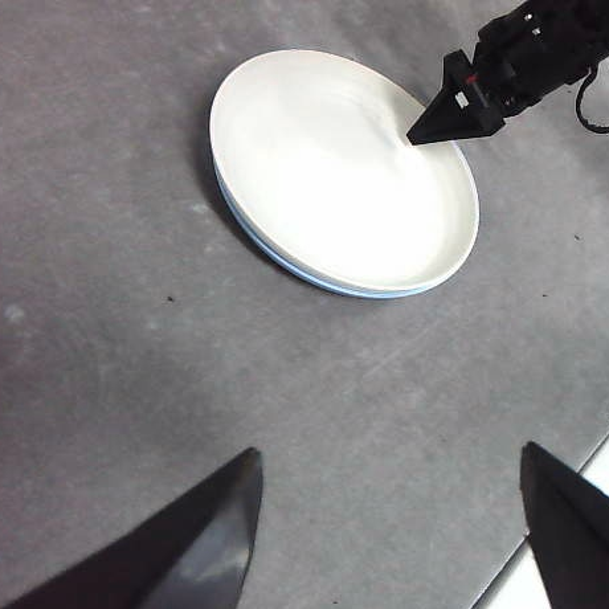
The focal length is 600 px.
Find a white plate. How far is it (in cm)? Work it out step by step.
Position in the image: (364, 212)
Edge pixels: (243, 64), (436, 285)
Apparent size = √((436 − 243)² + (285 − 64)²) = 293 px
Actual size ≈ 20.9 cm
Distance from the camera = focal length × actual size / apparent size = 600 × 20.9 / 293 = 42.8 cm
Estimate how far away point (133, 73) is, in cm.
42.1
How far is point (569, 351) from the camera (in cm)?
47.6
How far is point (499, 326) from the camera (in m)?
0.459
